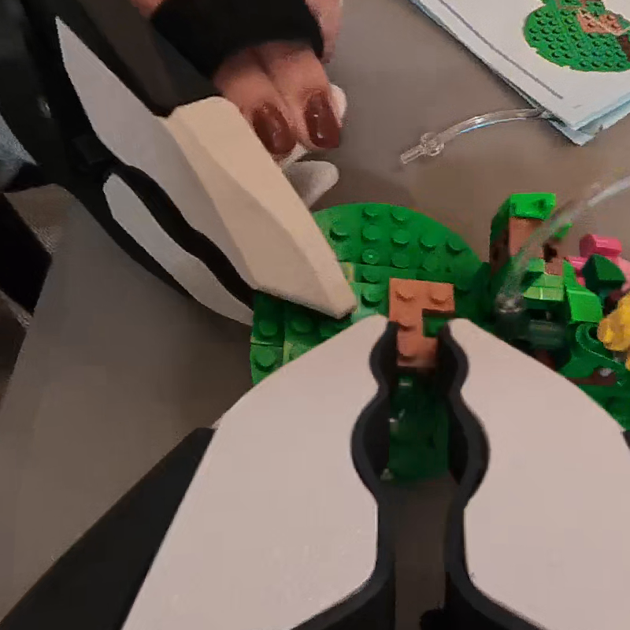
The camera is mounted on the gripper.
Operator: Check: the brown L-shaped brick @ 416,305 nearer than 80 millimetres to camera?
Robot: No
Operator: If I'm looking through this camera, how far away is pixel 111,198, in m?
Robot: Around 0.206 metres.
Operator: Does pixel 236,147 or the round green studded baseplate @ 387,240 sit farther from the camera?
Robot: The round green studded baseplate @ 387,240 is more distant.
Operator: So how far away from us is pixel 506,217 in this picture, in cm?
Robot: Depth: 14.3 centimetres.
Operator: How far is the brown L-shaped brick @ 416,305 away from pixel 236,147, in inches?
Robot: ~2.1 inches
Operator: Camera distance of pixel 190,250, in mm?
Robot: Its depth is about 178 millimetres.
